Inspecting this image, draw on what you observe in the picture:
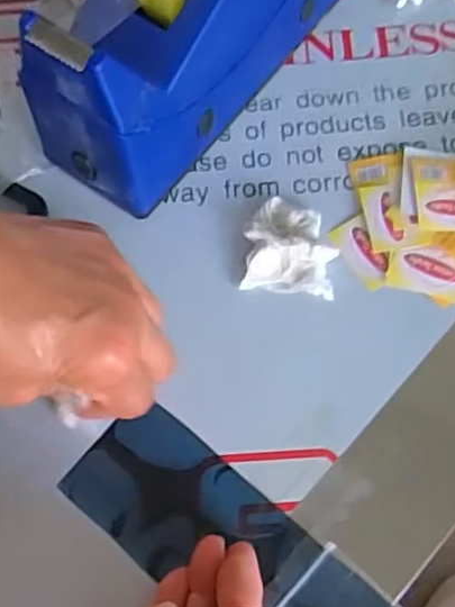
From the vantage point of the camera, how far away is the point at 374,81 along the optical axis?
15.73 inches

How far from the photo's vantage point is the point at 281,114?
0.39 metres

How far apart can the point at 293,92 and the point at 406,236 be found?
0.360 feet

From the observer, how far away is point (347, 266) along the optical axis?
35.1 cm

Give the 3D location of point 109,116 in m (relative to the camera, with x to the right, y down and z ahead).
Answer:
(-0.051, -0.081, 0.304)

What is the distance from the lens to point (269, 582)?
289 mm

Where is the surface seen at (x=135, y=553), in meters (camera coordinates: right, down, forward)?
(-0.041, 0.111, 0.297)

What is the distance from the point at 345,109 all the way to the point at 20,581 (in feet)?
0.97

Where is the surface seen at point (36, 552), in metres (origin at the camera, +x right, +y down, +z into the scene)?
(-0.087, 0.113, 0.300)

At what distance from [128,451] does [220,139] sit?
7.02 inches

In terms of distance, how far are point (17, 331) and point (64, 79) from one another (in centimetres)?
12.4

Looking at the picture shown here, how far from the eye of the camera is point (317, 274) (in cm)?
34.4

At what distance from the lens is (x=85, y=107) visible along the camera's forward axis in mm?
310

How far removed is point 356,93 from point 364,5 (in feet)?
0.21

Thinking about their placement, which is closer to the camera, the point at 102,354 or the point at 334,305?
the point at 102,354

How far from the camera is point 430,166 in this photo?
1.218ft

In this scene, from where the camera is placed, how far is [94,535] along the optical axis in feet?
0.99

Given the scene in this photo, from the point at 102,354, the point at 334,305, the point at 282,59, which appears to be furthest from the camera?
the point at 282,59

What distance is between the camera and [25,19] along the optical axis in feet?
0.97

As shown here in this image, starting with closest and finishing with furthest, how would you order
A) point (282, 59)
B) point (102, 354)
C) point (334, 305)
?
point (102, 354), point (334, 305), point (282, 59)

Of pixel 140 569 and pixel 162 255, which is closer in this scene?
pixel 140 569

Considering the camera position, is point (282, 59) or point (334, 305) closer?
point (334, 305)

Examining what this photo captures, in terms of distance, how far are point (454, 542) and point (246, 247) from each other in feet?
1.76
